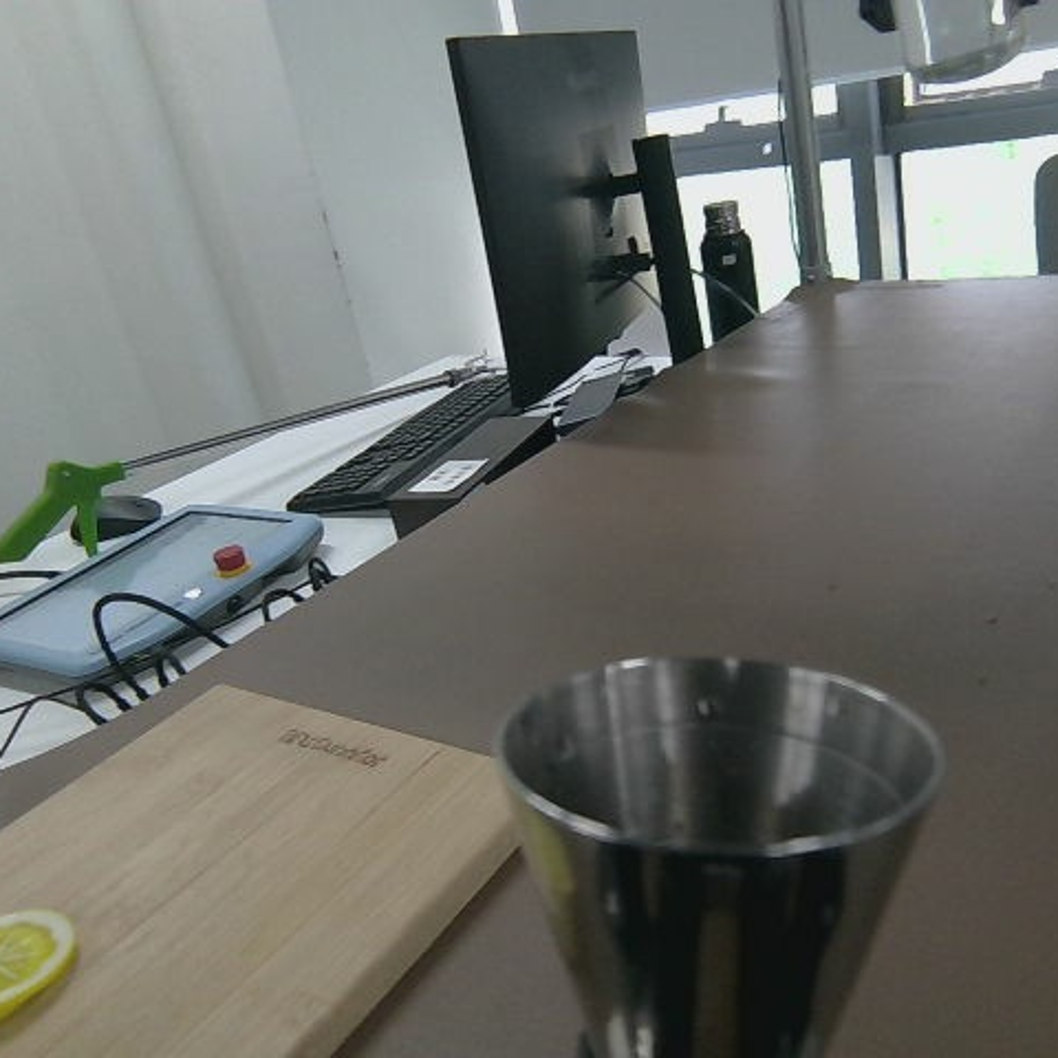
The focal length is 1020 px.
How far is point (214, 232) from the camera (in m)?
2.41
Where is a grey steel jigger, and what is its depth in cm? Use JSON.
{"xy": [717, 810], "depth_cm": 12.5}
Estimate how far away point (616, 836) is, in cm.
9.2
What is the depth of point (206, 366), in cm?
254.3
